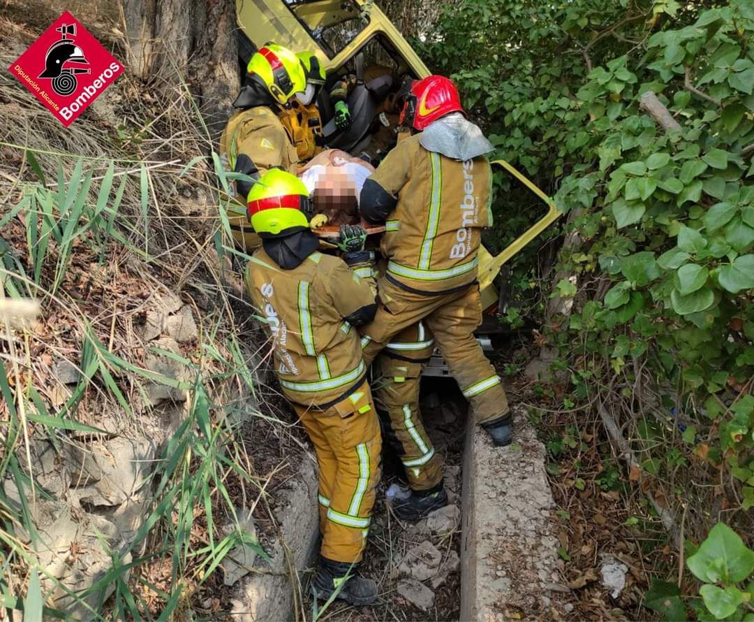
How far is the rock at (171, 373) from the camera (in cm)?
257.0
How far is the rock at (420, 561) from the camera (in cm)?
360.2
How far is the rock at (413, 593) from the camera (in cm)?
340.6
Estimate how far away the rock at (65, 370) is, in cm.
214.1
